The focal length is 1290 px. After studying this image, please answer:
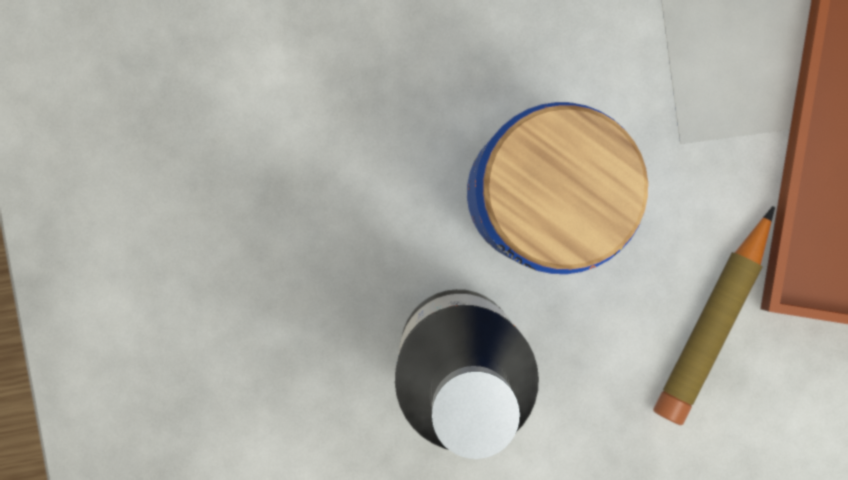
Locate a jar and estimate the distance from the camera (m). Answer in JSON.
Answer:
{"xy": [558, 188], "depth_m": 0.532}

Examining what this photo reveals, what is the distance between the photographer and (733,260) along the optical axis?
25.98 inches

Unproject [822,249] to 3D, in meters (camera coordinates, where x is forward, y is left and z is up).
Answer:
(0.669, -0.207, -0.005)

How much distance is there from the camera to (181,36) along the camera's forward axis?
0.671 metres

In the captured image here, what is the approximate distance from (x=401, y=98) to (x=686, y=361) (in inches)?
7.86

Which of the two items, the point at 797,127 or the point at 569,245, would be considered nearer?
the point at 569,245

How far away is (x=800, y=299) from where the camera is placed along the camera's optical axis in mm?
669

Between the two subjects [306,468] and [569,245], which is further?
[306,468]

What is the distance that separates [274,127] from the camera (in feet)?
2.205

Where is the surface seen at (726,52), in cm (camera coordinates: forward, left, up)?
(67.0, -15.7, 9.7)

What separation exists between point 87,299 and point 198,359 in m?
0.066

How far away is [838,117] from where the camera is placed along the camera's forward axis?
2.190 feet

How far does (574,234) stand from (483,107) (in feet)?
0.518

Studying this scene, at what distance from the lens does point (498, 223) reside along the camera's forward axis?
1.746ft

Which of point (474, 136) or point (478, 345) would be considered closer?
point (478, 345)

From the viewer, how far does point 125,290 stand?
67.4cm

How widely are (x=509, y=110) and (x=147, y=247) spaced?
0.202 metres

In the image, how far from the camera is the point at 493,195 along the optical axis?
1.745 feet
